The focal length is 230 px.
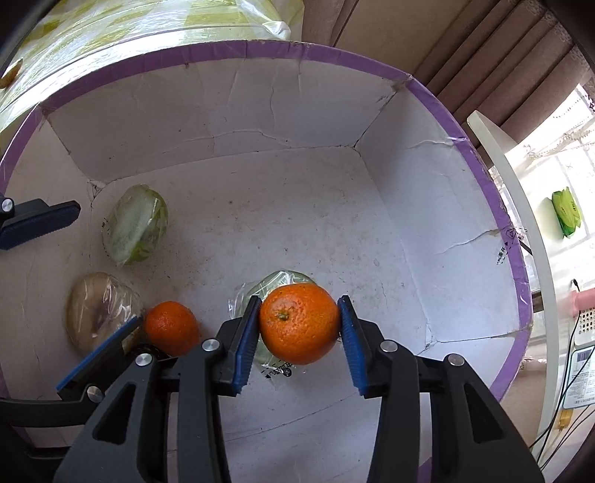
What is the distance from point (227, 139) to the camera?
0.178 meters

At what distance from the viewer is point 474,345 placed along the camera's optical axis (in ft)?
0.456

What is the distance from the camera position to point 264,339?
10.1 cm

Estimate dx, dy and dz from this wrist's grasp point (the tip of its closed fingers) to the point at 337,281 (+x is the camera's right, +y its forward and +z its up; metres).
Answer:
(0.031, 0.059, 0.008)

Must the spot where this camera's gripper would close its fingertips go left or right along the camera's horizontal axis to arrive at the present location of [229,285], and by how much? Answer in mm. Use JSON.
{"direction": "left", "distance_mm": 53}

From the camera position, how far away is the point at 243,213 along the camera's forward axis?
184 millimetres

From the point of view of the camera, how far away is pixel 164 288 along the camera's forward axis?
147 mm

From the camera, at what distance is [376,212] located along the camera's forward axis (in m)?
0.224

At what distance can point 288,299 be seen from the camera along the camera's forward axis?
0.103 m

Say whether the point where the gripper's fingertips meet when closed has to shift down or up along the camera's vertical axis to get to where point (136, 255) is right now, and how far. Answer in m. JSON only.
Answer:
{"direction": "up", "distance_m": 0.031}

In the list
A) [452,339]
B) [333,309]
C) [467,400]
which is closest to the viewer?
[467,400]

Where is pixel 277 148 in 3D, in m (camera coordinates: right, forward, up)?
(-0.022, 0.213, 0.098)

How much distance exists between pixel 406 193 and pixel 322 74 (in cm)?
13.6

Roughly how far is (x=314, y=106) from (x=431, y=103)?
0.104 meters

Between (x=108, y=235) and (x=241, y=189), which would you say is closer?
(x=108, y=235)

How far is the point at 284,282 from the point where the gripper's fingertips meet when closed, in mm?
20

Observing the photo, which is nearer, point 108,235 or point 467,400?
point 467,400

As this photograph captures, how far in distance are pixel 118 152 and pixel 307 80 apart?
16.2 centimetres

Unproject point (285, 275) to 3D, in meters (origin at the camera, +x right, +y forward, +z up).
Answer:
(-0.009, 0.142, -0.018)

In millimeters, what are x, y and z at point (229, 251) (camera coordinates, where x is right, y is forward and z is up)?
(-54, 171, -4)

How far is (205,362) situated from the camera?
6.6 centimetres

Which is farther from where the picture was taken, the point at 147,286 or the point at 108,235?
the point at 147,286

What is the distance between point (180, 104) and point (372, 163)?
19.7 centimetres

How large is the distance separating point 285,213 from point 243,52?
13.4cm

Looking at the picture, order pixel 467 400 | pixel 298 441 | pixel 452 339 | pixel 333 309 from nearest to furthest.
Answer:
pixel 467 400, pixel 333 309, pixel 298 441, pixel 452 339

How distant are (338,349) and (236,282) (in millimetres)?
96

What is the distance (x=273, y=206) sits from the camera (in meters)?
0.194
